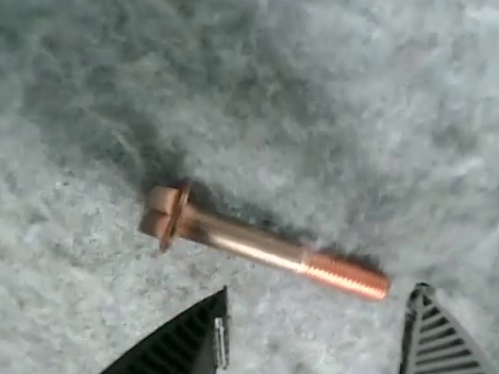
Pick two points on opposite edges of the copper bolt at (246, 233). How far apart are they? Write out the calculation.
Real span ≈ 6.4 cm
Opposite edges: (145, 210), (355, 259)
Apparent span = √((355 − 145)² + (259 − 210)²) = 216 px
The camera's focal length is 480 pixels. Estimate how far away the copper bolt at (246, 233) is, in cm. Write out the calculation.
Distance from the camera = focal length × real span / apparent span = 480 × 6.4 / 216 = 14.2 cm
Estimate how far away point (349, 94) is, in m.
0.127
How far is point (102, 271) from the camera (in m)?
0.143
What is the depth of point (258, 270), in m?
0.144
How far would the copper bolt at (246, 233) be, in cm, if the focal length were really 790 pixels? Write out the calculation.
Distance from the camera = focal length × real span / apparent span = 790 × 6.4 / 216 = 23.4 cm
